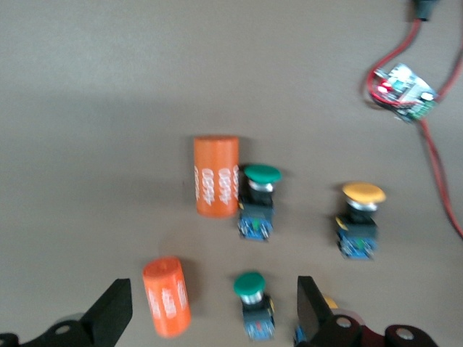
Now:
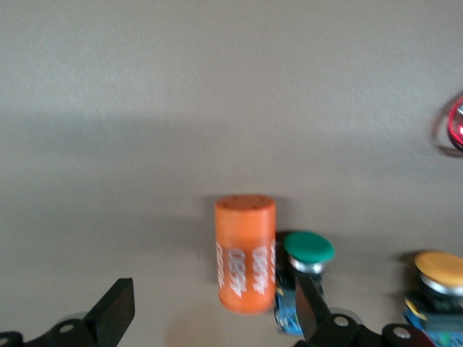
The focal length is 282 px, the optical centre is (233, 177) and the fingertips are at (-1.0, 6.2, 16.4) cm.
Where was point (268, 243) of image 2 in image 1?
[231, 166]
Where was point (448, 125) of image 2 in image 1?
[369, 84]
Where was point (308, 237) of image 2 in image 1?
[262, 167]
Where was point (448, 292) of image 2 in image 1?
[363, 209]
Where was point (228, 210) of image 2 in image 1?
[202, 140]
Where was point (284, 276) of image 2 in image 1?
[246, 198]
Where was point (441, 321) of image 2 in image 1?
[357, 230]
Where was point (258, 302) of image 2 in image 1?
[223, 210]
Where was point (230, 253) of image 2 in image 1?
[203, 172]
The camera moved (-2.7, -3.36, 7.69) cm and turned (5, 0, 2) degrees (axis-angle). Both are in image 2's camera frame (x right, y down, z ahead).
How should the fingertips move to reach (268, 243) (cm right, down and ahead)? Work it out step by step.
In image 1: (231, 166)
Lens distortion: small
Corrected for the turn = (231, 166) rotated by (-5, 0, -2) degrees = (231, 191)
Parallax in y = 191 − 243 = -52 px
Pixels from centre = 191 − 177 = 14 px
Depth = (focal length × move down − pixels from centre × move ahead) / parallax = (282 × (-3.36) − 14 × 7.69) / (-52) = (-947.52 − 107.66) / (-52) = -1055.18 / (-52) = 20.3 cm
Right of the camera = (x − centre x) × depth / focal length = (268 − 233) × 20.3 / 282 = 2.5 cm
Down from the camera = (y − centre y) × depth / focal length = (243 − 177) × 20.3 / 282 = 4.8 cm
Offset = (right, down, depth) − fingertips = (2.5, 4.8, 20.3) − (-1.0, 6.2, 16.4) = (3.5, -1.4, 3.9) cm
Would the fingertips close on that exact spot? no
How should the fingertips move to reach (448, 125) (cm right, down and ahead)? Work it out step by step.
In image 1: (369, 84)
Lens distortion: small
Corrected for the turn = (369, 84) rotated by (-5, 0, -2) degrees = (363, 106)
Parallax in x = 363 − 448 = -85 px
Pixels from centre = 363 − 233 = 130 px
Depth = (focal length × move right − pixels from centre × move ahead) / parallax = (282 × (-2.7) − 130 × 7.69) / (-85) = (-761.4 − 999.7) / (-85) = -1761.1 / (-85) = 20.7 cm
Right of the camera ≈ 16.0 cm
Down from the camera ≈ -3.9 cm
Offset = (right, down, depth) − fingertips = (16.0, -3.9, 20.7) − (-1.0, 6.2, 16.4) = (17.0, -10.1, 4.3) cm
Would the fingertips close on that exact spot? no
